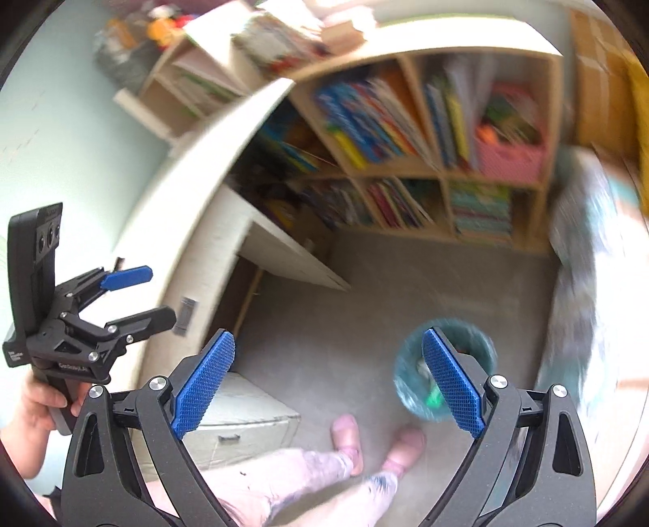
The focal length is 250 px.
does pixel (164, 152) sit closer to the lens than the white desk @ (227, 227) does No
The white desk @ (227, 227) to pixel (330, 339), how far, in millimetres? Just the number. 639
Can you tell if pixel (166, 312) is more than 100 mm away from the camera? Yes
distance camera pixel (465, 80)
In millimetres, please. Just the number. 334
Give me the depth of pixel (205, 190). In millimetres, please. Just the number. 347
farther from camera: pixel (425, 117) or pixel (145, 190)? pixel (145, 190)
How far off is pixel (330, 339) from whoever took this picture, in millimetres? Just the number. 971
